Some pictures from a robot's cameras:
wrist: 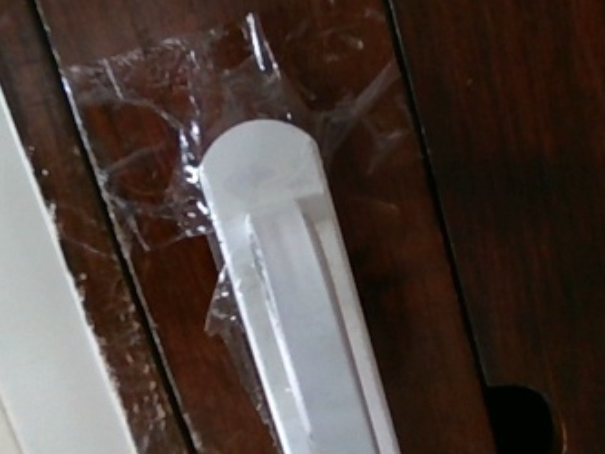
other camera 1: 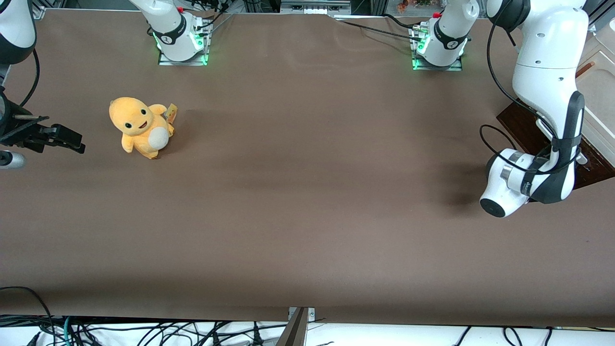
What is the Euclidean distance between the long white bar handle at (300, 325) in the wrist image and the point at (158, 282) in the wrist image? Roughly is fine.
4cm
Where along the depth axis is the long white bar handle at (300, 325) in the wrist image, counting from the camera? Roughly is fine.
17cm
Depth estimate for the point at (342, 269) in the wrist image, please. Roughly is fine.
17cm
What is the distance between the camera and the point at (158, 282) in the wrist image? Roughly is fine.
19cm
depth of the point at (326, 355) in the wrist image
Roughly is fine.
17cm
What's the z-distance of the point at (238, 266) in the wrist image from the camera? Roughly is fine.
18cm
